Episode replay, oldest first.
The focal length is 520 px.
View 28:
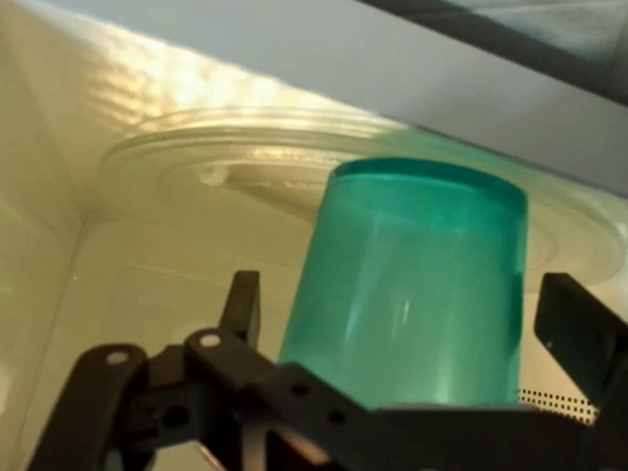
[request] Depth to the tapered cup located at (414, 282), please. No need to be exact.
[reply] 15 cm
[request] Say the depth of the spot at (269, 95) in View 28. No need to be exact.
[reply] 14 cm
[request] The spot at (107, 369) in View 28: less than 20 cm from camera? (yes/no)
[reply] Yes
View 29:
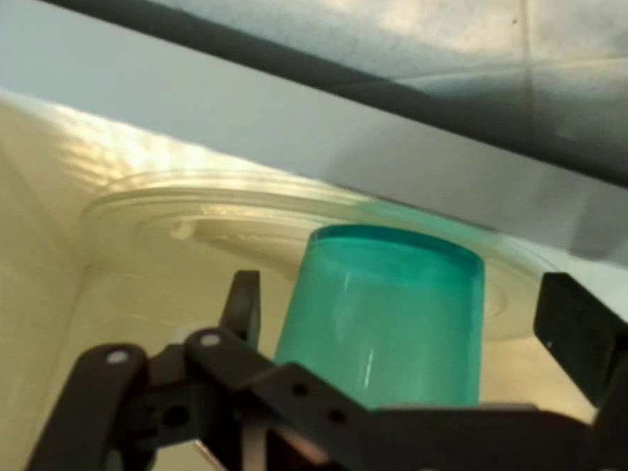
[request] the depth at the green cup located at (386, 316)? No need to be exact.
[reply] 17 cm
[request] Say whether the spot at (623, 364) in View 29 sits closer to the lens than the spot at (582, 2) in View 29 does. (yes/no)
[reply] Yes
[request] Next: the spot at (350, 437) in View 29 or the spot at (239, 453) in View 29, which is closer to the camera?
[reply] The spot at (350, 437) in View 29
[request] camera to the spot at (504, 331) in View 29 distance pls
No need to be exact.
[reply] 31 cm
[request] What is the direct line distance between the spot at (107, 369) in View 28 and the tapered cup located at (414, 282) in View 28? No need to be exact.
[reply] 9 cm
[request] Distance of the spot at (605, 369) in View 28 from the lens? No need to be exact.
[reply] 13 cm
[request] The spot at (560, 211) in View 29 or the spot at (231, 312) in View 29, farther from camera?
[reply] The spot at (560, 211) in View 29
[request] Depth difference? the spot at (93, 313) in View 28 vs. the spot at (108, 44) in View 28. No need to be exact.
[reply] 22 cm
